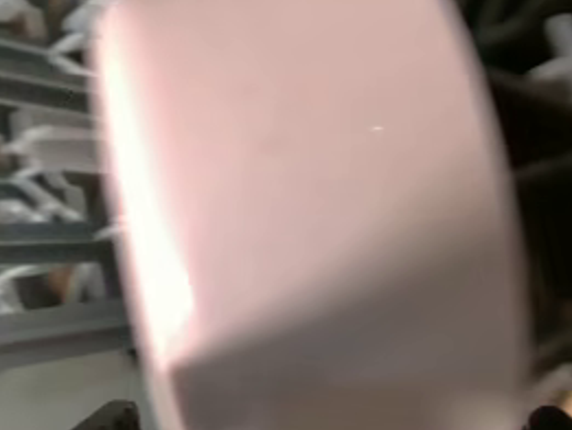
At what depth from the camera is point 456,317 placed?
94mm

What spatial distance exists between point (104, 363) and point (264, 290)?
0.148 m

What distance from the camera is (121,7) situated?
0.108m

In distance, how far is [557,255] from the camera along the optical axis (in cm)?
17.9

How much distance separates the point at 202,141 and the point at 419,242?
0.031 metres

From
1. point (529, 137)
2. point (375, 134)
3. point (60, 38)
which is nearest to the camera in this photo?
point (375, 134)

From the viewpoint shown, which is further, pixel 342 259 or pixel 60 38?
pixel 60 38

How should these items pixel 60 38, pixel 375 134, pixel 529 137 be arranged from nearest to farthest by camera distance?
pixel 375 134
pixel 529 137
pixel 60 38

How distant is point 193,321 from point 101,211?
17.3 cm

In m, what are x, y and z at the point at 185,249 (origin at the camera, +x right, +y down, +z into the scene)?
(-0.013, 0.004, 0.097)

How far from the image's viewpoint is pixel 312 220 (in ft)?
0.304

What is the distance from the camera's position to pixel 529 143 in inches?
6.99

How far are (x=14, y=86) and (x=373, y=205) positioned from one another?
5.96 inches

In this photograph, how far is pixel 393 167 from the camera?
89mm

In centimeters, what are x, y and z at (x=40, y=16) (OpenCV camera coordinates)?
(-9.5, -7.7, 28.2)

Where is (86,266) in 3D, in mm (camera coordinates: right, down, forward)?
(-72, 19, 264)

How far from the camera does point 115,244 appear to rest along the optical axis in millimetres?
261

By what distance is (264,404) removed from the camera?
3.90 inches

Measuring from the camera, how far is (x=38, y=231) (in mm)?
246

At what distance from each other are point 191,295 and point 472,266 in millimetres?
37

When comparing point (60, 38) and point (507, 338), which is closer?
point (507, 338)

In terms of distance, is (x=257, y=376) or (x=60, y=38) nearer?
(x=257, y=376)

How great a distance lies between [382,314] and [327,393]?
0.014 m
